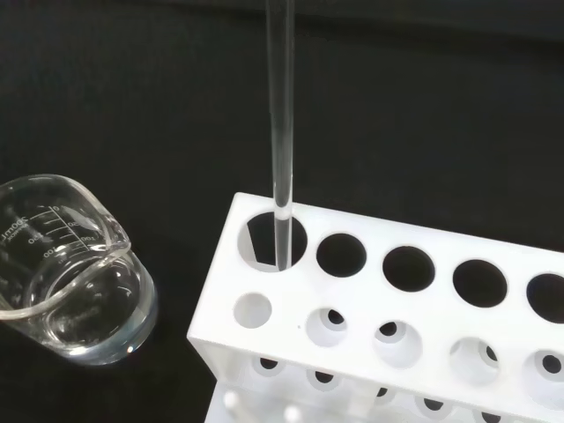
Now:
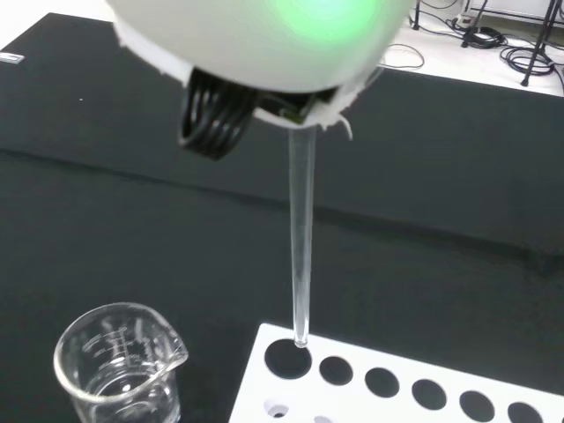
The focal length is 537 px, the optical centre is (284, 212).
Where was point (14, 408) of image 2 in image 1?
out of view
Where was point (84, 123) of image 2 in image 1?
out of view
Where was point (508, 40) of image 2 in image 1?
out of view
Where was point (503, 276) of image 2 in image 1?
out of view
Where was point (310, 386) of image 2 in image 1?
[302, 277]
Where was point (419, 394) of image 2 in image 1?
[462, 279]
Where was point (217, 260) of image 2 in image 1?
[201, 105]
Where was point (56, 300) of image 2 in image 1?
[6, 169]
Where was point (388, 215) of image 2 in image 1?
[430, 22]
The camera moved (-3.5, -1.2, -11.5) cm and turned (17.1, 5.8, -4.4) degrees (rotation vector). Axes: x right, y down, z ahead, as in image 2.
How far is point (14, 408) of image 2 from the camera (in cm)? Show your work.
Same point in image 1: out of view, so can't triangulate
Depth ≈ 39.2 cm
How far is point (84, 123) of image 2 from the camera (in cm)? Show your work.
Same point in image 1: out of view, so can't triangulate
Depth ≈ 64.4 cm
